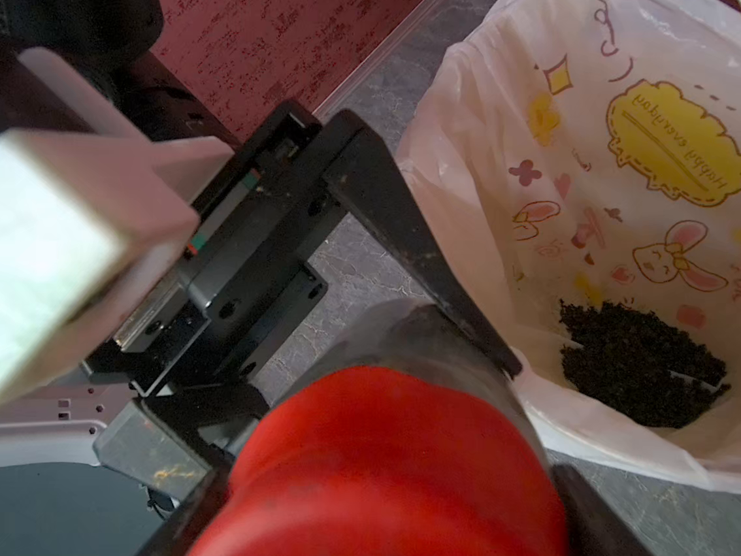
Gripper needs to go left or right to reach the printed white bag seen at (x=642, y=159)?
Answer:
right
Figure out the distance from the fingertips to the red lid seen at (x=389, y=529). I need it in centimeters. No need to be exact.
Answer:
4 centimeters
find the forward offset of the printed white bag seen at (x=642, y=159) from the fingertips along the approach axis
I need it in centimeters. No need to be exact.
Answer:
26 centimeters
